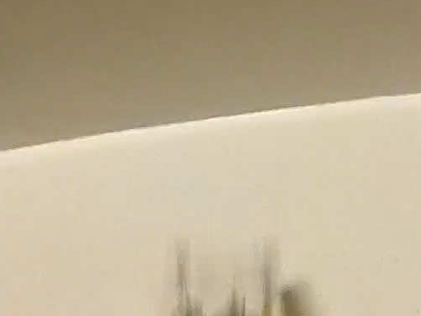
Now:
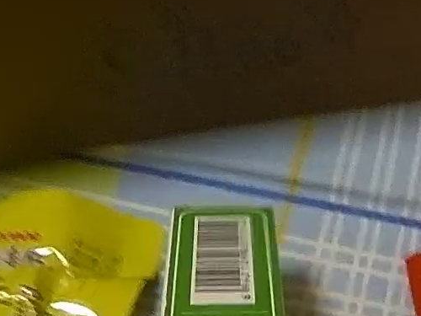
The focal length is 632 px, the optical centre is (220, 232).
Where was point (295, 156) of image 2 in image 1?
out of view
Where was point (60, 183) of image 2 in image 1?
out of view
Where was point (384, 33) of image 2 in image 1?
out of view
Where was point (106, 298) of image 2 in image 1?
out of view
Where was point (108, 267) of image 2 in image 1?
out of view
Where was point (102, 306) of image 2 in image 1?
out of view
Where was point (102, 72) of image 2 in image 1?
out of view
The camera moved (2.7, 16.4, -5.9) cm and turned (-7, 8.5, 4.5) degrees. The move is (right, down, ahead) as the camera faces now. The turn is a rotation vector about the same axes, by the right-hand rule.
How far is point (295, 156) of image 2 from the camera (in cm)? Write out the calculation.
In image 1: out of view, so can't triangulate
Depth: about 24.7 cm
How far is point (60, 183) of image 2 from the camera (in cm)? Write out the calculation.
In image 1: out of view, so can't triangulate
Depth: about 25.9 cm
